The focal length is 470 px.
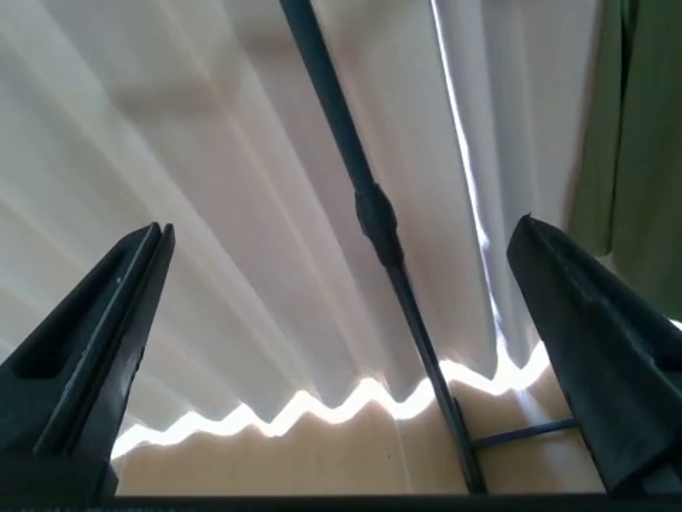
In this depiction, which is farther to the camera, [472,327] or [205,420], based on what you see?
[205,420]

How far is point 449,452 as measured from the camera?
1065mm

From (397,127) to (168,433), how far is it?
1.11 meters

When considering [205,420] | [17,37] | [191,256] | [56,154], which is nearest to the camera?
[17,37]

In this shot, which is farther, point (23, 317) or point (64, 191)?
point (23, 317)

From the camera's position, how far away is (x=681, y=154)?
0.50m

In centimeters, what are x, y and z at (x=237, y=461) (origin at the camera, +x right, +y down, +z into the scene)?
(-27.5, 54.3, 121.3)

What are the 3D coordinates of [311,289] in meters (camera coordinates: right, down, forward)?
(-0.059, 0.063, 0.896)

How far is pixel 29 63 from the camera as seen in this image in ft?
1.72

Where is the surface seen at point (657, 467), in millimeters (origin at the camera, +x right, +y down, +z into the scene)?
(66, 44, 103)

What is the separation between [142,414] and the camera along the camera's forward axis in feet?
4.06

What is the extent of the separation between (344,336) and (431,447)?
0.33 m

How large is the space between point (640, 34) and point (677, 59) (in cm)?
4.1

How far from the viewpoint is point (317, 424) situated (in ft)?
3.97

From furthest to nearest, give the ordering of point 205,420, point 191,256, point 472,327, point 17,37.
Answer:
point 205,420, point 472,327, point 191,256, point 17,37

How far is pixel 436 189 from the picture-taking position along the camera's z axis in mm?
732

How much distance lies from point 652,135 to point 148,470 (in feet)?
4.53

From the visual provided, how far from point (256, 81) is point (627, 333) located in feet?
1.73

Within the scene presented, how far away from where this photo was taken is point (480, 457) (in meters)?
1.04

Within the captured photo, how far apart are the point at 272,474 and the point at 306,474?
9.4cm

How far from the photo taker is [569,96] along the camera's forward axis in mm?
652

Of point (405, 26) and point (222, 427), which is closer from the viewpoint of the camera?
point (405, 26)

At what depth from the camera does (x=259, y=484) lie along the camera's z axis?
1.16 metres
